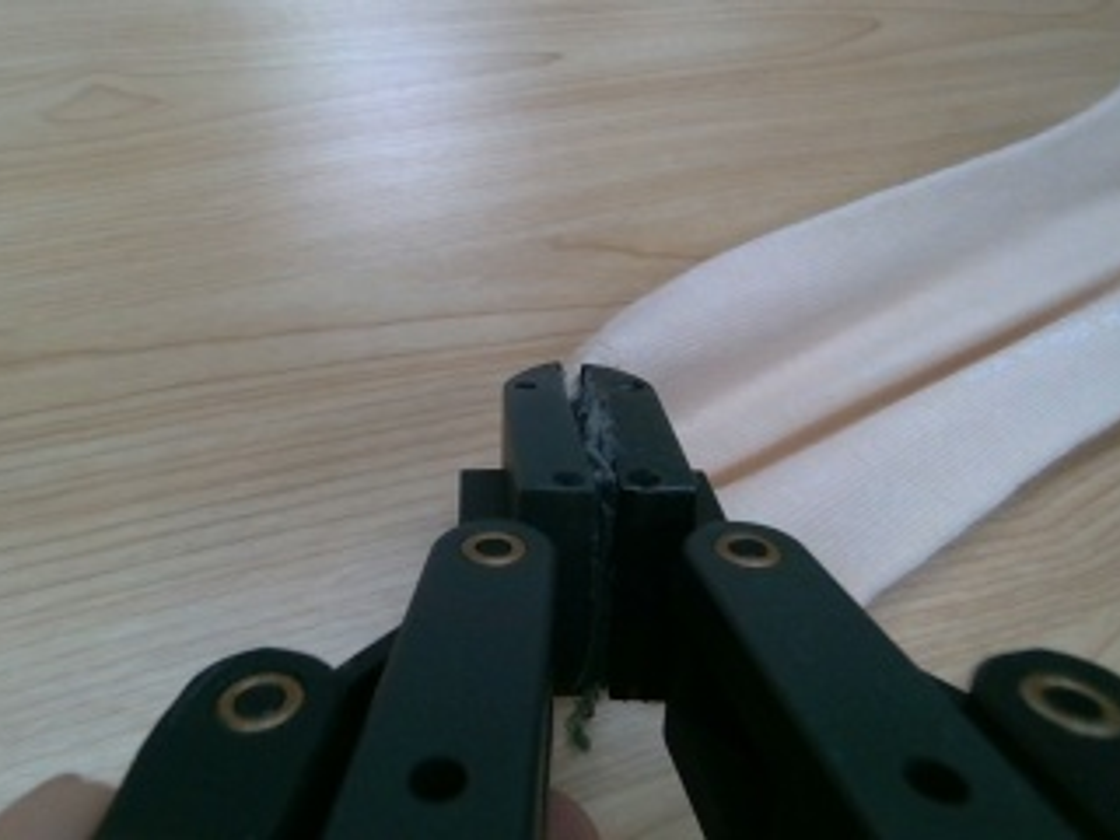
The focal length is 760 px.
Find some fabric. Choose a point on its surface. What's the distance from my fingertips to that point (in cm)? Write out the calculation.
Where the fingertips would meet: pixel (562, 470), depth ~ 11.4 cm
Fabric: pixel (890, 355), depth ~ 14.1 cm
Forward = object depth - fingertip depth = 14.1 - 11.4 = 2.7 cm
Right of the fingertips ~ 6.4 cm
Down from the fingertips ~ -2.0 cm
Distance = sqrt(forward**2 + right**2 + down**2) = sqrt(2.7**2 + 6.4**2 + (-2.0)**2) = 7.2 cm
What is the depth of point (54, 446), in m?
0.11
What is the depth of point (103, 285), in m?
0.13
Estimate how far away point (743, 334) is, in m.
0.14
